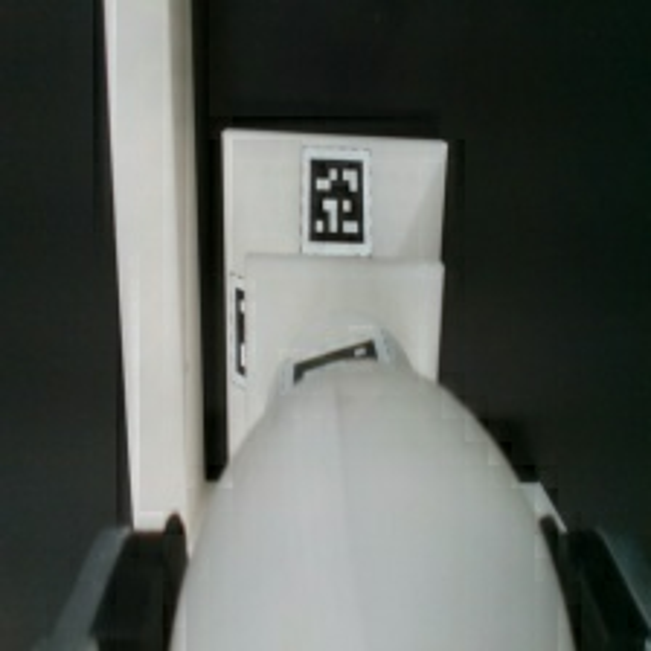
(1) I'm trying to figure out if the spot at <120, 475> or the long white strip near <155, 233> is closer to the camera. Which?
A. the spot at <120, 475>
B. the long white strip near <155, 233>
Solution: B
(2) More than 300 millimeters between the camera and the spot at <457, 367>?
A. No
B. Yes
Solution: A
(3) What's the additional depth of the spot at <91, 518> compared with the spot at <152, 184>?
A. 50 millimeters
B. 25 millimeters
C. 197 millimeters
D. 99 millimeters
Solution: A
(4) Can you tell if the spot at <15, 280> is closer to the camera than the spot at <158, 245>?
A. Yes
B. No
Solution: B
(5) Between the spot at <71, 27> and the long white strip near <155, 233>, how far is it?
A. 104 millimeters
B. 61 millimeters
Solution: B
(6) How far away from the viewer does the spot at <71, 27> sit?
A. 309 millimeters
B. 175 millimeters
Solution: B
